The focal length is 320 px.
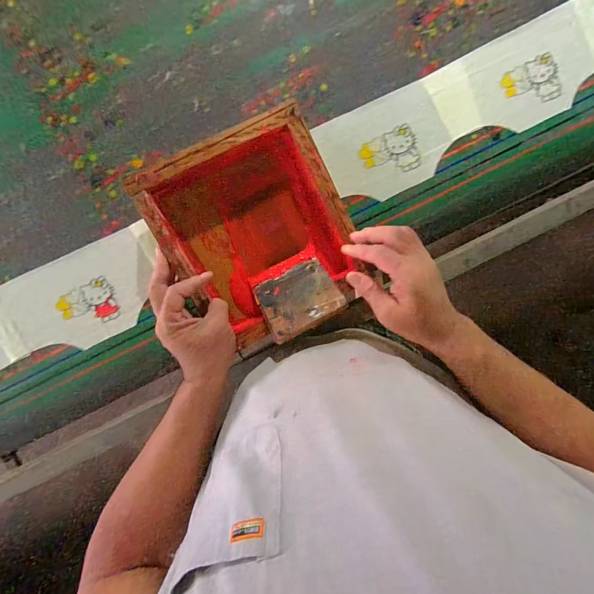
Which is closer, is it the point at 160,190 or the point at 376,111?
the point at 160,190

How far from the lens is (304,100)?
1.449 ft

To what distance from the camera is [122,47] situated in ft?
1.381

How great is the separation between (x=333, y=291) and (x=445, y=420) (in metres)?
0.186

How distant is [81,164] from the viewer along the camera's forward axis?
439mm

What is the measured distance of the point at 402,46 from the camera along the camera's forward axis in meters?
0.441

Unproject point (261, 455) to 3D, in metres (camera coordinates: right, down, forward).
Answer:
(-0.033, 0.150, 0.300)

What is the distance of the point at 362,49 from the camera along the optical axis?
0.437 metres

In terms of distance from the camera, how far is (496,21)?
441mm

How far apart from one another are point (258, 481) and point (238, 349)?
0.585 feet

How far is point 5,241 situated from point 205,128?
1.034ft

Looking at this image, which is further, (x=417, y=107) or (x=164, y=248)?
(x=417, y=107)

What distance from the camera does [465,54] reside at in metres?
0.446

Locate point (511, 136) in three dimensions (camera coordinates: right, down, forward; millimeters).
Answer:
(309, -231, 457)

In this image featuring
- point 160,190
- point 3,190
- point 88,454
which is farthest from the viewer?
point 88,454

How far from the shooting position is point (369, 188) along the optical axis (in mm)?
453

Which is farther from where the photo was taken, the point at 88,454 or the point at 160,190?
the point at 88,454

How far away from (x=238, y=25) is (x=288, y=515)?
57.0 centimetres

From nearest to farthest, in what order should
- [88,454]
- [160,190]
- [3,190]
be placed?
[160,190] < [3,190] < [88,454]

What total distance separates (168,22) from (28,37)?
17.4cm

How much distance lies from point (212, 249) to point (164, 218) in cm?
6.9

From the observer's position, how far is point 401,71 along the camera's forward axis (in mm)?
444

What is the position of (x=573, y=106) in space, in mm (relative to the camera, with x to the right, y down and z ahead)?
(392, -270, 451)
